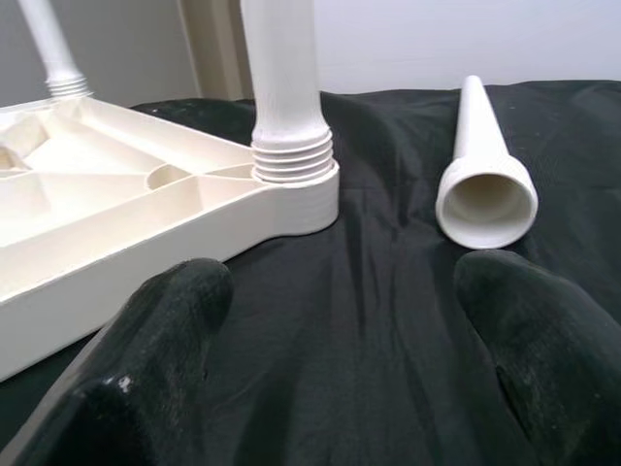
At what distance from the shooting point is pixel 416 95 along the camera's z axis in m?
0.43

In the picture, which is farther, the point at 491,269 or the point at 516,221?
the point at 516,221

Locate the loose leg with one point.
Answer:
(485, 183)

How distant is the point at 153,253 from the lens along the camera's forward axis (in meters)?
0.16

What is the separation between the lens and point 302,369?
0.429ft

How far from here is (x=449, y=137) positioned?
0.999ft

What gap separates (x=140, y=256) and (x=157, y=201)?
6.2 centimetres

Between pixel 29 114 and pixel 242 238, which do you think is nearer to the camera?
pixel 242 238

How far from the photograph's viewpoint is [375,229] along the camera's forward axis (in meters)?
0.20

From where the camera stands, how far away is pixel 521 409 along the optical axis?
0.08 meters

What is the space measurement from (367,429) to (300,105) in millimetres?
143

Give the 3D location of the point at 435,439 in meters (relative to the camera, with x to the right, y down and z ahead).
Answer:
(0.033, 0.056, 0.104)

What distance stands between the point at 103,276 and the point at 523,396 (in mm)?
143

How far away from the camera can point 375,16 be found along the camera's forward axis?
0.47 m

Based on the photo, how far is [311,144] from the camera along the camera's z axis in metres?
0.20

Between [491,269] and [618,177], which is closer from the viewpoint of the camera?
[491,269]

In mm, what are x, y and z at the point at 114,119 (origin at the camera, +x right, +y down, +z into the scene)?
(-191, -105, 378)

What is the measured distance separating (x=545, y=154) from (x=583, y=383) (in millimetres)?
245
